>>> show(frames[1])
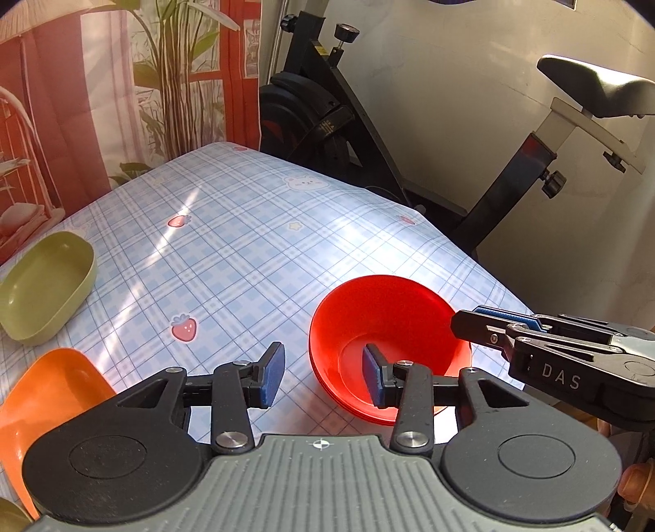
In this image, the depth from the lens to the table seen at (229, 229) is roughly 34.9cm.
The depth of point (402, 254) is 35.0cm.
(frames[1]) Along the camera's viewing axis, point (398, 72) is 75.7cm out.
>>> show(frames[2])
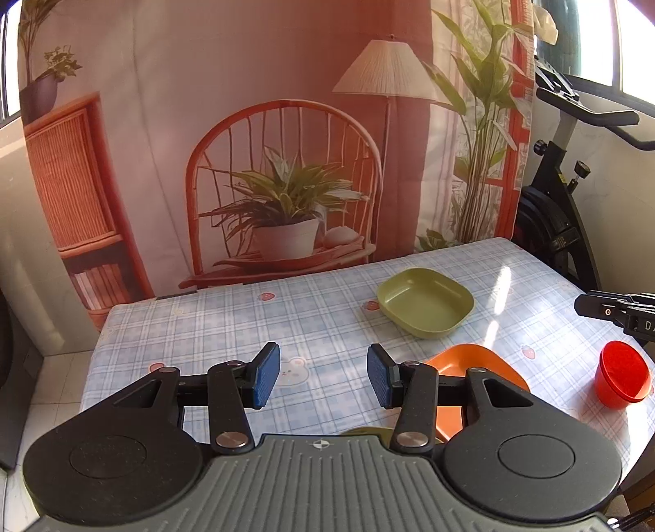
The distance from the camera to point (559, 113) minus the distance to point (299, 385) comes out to 44.5cm.
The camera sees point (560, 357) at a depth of 37.7cm.
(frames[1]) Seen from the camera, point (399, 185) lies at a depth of 66.5cm.
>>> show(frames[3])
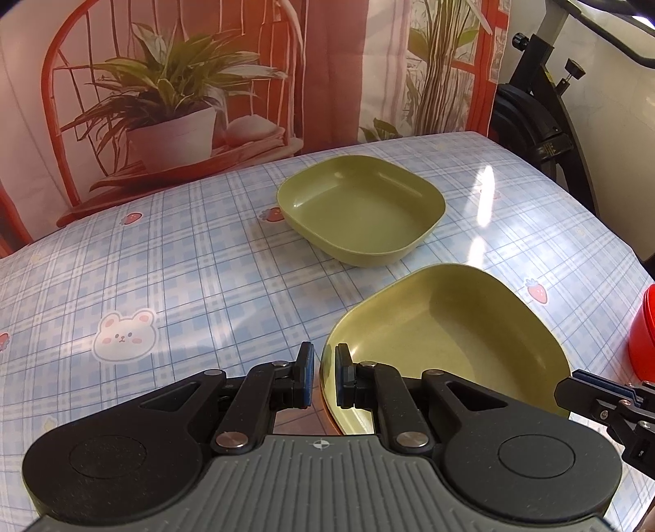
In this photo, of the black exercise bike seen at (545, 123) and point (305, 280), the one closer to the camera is point (305, 280).
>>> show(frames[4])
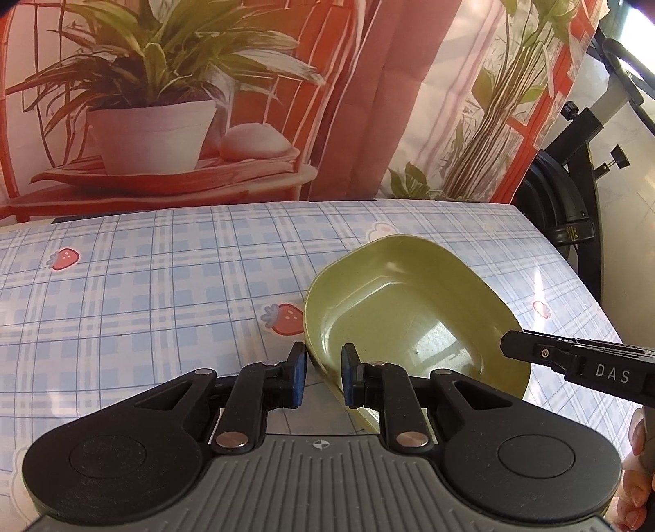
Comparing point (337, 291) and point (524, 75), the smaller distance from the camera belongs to point (337, 291).
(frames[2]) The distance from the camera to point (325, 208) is 65.1cm.
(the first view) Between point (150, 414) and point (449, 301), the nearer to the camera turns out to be point (150, 414).
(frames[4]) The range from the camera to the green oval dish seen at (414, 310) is 20.8cm.
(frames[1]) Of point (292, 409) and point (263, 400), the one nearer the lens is point (263, 400).
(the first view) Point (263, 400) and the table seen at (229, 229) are 28.7cm apart.
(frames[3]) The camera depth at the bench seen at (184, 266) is 26.8cm.
